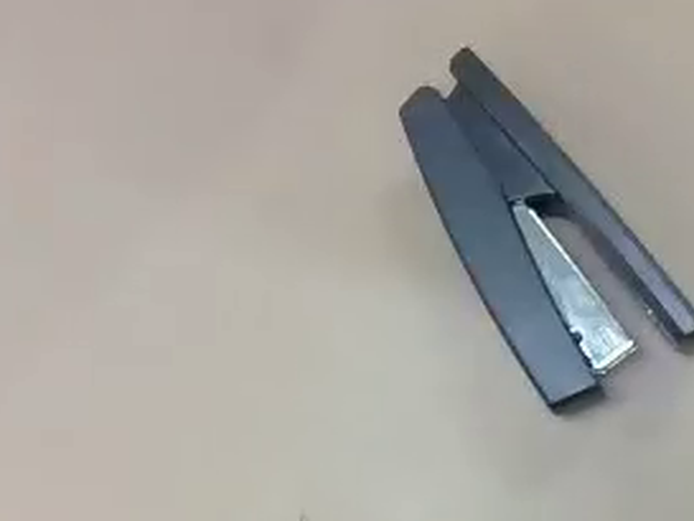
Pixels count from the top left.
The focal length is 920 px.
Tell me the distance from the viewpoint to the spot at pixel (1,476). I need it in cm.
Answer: The spot at pixel (1,476) sits about 34 cm away.
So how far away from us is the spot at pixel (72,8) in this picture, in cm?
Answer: About 40 cm.
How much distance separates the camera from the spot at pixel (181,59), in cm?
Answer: Estimated at 37 cm.
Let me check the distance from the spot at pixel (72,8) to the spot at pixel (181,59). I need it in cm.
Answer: About 7 cm, straight-line.
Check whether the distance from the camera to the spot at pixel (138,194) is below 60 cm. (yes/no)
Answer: Yes.
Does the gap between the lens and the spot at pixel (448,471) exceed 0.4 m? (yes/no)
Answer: No.
